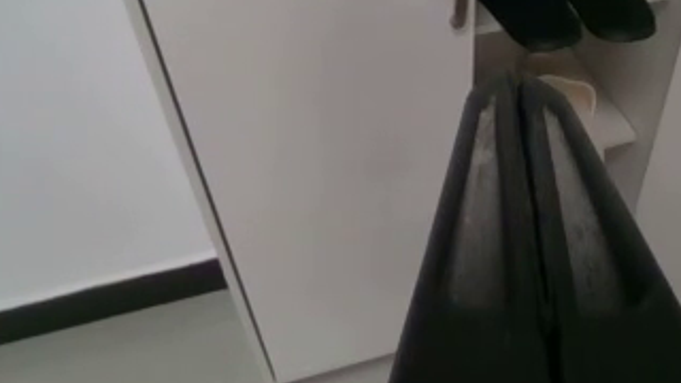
sensor-to-spot at pixel (1, 111) distance (cm):
82
distance from camera to the spot at pixel (171, 101) (cm):
51
depth to the spot at pixel (258, 226) (cm):
62
